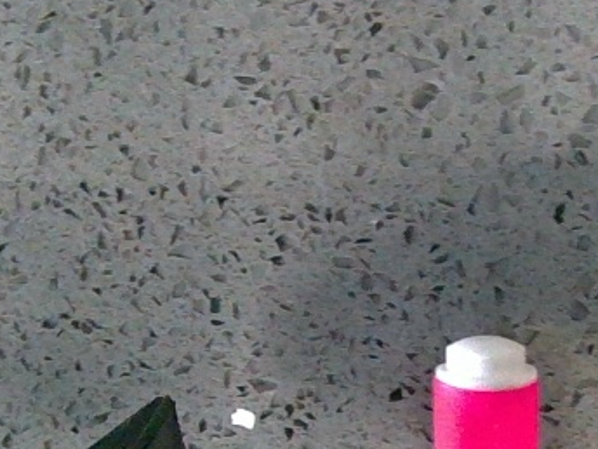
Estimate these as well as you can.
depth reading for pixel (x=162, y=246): 4.8in
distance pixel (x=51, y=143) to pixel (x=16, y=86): 0.5in
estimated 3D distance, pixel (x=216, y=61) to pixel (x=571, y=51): 2.2in
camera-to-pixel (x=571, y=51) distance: 3.9in
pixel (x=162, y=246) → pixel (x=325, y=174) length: 1.2in
